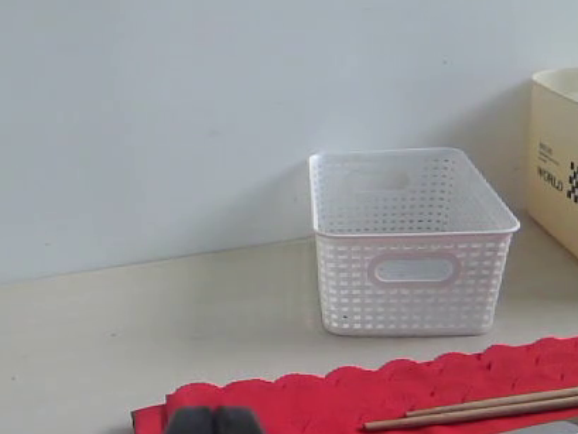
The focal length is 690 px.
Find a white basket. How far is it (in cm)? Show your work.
Position in the image: (443, 236)
Edge pixels: (316, 248), (509, 238)
Size in pixels = √((509 - 316)² + (248 - 238)²) = 193 px
Real size ≈ 13.6 cm
Distance from the camera = focal length · real size / size in pixels = 690 · 13.6 / 193 = 48.6 cm
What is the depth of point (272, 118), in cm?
70.4
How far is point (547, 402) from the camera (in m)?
0.456
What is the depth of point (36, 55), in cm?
62.1
